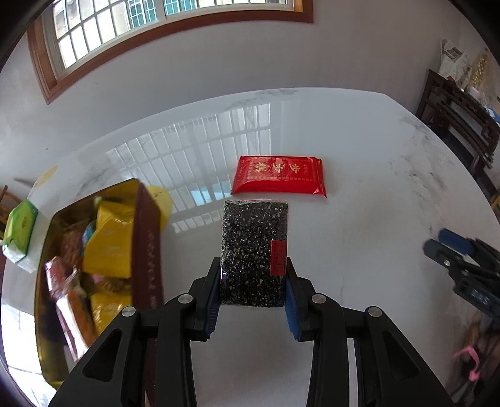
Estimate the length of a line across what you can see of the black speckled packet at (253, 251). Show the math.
Actual size ≈ 5.4 cm
Opposite edges: (251, 305), (255, 200)
Size in the image = √((255 − 251)² + (305 − 200)²) = 105 px
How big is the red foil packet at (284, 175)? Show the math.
Actual size ≈ 10.3 cm
Opposite edges: (235, 174), (322, 177)
Size in the image = √((322 − 235)² + (177 − 174)²) = 87 px
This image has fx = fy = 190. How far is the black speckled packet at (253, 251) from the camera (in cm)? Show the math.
Depth = focal length × actual size / size in the image = 190 × 5.4 / 105 = 9.8 cm
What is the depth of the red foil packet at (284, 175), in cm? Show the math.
Depth = focal length × actual size / size in the image = 190 × 10.3 / 87 = 22.5 cm
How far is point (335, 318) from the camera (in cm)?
6.0
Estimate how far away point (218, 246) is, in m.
0.18
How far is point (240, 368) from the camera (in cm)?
11.8
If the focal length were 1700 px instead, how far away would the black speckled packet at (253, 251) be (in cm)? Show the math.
Depth = focal length × actual size / size in the image = 1700 × 5.4 / 105 = 87.4 cm
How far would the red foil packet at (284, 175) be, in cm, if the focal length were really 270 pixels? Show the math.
Depth = focal length × actual size / size in the image = 270 × 10.3 / 87 = 32.0 cm
